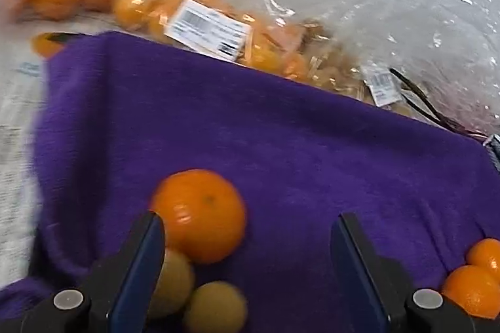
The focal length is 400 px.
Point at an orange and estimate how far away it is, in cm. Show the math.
Pixel: (201, 209)
Edges: (182, 172), (220, 259)
Size in the image = sqrt((220 - 182)**2 + (259 - 172)**2) = 95 px
Actual size ~ 4.1 cm
Distance = focal length * actual size / size in the image = 400 * 4.1 / 95 = 17.3 cm
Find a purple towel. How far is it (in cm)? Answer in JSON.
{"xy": [135, 111], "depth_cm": 22.0}
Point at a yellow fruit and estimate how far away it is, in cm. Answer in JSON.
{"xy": [215, 313], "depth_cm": 13.8}
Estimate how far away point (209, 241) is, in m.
0.159
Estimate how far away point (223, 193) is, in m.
0.170
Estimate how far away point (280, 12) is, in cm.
34.0
